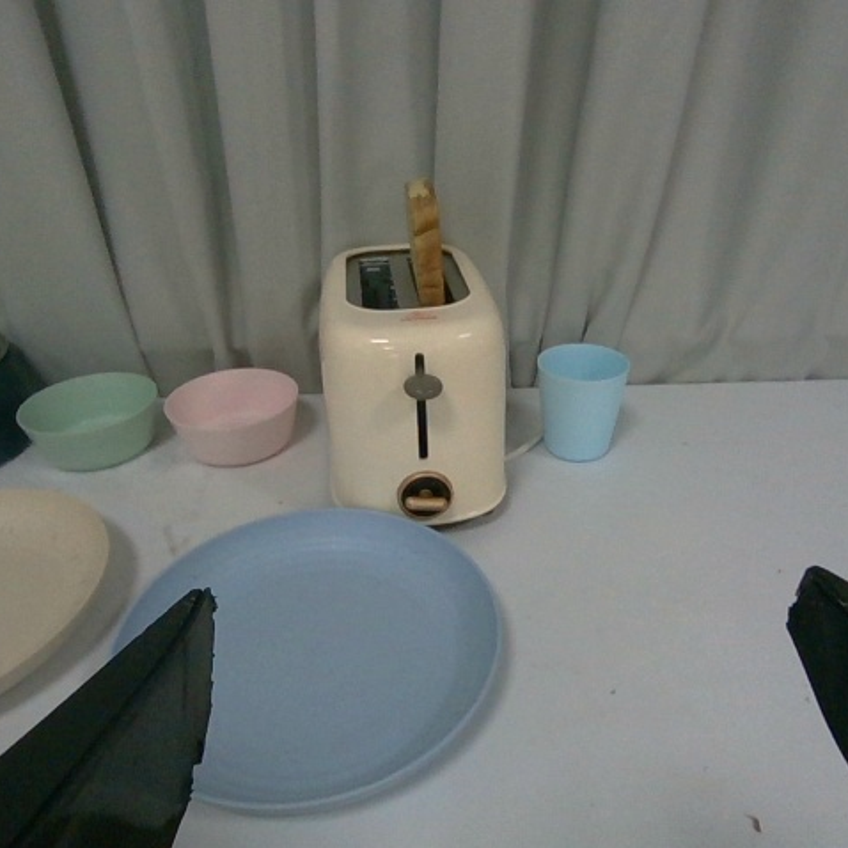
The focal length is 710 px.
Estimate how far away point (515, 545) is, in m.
0.519
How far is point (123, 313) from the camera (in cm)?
67.1
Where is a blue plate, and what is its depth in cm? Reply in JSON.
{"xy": [359, 634], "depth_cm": 43.9}
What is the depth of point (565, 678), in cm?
41.3
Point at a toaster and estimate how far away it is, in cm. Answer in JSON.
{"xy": [414, 376], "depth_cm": 45.6}
